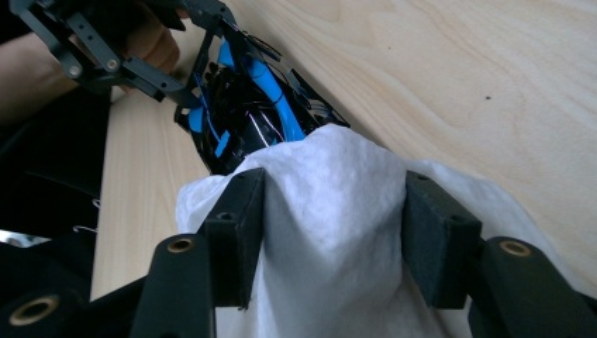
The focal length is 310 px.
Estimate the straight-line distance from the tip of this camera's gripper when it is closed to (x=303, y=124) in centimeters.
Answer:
3.7

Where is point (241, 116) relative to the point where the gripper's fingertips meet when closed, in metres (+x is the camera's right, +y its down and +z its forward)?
(-0.037, -0.033, 0.040)

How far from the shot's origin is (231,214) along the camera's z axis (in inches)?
2.67

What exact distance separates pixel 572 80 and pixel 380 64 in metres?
0.076

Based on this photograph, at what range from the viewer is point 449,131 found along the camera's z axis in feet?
0.387

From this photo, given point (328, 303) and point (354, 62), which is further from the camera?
point (354, 62)

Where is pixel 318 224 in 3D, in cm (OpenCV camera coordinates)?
(0.5, 1.4, 7.9)

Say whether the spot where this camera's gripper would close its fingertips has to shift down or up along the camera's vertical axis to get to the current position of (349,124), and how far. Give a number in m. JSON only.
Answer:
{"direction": "up", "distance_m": 0.028}

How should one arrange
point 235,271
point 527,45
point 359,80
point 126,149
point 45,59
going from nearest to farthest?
point 235,271 < point 527,45 < point 359,80 < point 126,149 < point 45,59

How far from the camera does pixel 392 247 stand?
0.086m

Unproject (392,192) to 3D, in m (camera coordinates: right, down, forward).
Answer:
(0.027, 0.007, 0.088)

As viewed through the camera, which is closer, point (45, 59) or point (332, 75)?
point (332, 75)

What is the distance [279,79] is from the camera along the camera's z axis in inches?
5.91

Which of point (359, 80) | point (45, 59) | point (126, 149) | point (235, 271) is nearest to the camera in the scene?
point (235, 271)

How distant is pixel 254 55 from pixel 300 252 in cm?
11.2

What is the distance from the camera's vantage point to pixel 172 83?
0.528ft

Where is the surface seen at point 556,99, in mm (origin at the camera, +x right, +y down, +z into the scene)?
(87, -23, 102)

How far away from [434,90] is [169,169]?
0.180 meters

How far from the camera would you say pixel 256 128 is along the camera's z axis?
0.147 metres

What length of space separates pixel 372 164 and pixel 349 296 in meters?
0.037

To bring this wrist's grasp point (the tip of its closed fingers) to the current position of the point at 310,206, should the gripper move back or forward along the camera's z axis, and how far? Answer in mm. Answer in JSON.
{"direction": "back", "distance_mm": 30}

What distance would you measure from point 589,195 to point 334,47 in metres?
0.138

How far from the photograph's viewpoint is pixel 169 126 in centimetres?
25.4

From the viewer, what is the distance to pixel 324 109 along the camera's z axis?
0.480 feet

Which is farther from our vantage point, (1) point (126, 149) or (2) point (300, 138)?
(1) point (126, 149)

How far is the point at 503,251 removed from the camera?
6.0 cm
